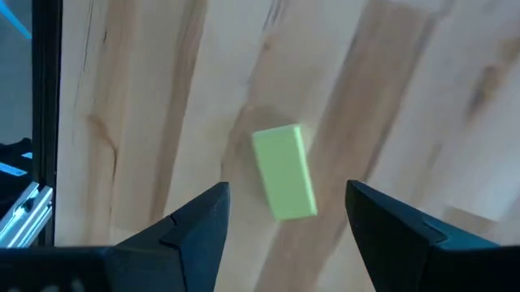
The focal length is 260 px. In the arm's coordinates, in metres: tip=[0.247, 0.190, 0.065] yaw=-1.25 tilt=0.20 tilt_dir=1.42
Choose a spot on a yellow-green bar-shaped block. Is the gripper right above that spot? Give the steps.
Yellow-green bar-shaped block: at (283, 171)
Going straight down, the gripper lands at: (299, 148)
Gap right in the picture ≈ -0.010 m
Gap up in the picture ≈ -0.017 m
Picture right, in the arm's axes = (cos(yaw), sin(yaw)) = (cos(-1.25), sin(-1.25)) = (0.315, -0.949)
Picture up, in the arm's axes = (-sin(yaw), cos(yaw)) = (0.949, 0.315)
Move = gap right × picture right + gap up × picture up = -0.010 × (0.315, -0.949) + (-0.017) × (0.949, 0.315) = (-0.019, 0.004) m
New position = tip + move = (0.247, 0.190) + (-0.019, 0.004) = (0.228, 0.194) m
Length of the move = √((-0.019)² + 0.004²) = 0.019 m
Lined up (within 0.02 m)? 0.019 < 0.02, so yes
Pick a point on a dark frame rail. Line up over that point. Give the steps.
Dark frame rail: at (45, 122)
Going straight down, the gripper lands at: (299, 148)
Gap right in the picture ≈ -0.190 m
Gap up in the picture ≈ 0.012 m
Picture right, in the arm's axes = (cos(yaw), sin(yaw)) = (cos(-1.25), sin(-1.25)) = (0.315, -0.949)
Picture up, in the arm's axes = (-sin(yaw), cos(yaw)) = (0.949, 0.315)
Move = gap right × picture right + gap up × picture up = -0.190 × (0.315, -0.949) + 0.012 × (0.949, 0.315) = (-0.048, 0.184) m
New position = tip + move = (0.247, 0.190) + (-0.048, 0.184) = (0.199, 0.374) m
Length of the move = √((-0.048)² + 0.184²) = 0.190 m
Lined up before the move (within 0.02 m)? 0.190 ≥ 0.02, so no
